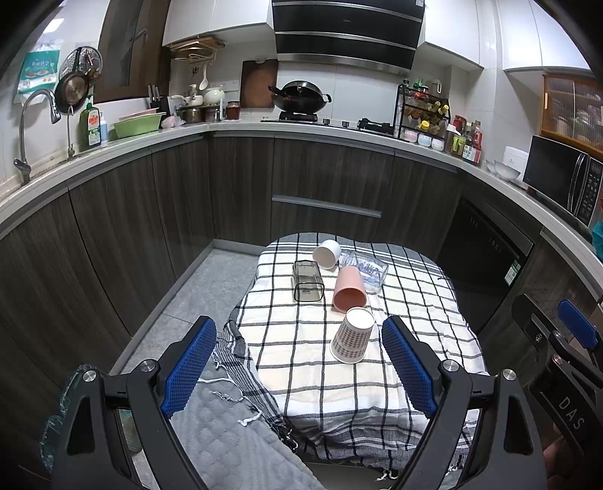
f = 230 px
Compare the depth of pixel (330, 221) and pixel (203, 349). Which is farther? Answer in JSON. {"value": "pixel (330, 221)"}
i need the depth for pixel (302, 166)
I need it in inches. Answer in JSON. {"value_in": 43.7}
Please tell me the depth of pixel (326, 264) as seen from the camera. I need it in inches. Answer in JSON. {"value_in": 25.0}
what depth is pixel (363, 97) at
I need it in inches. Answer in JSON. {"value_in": 50.6}
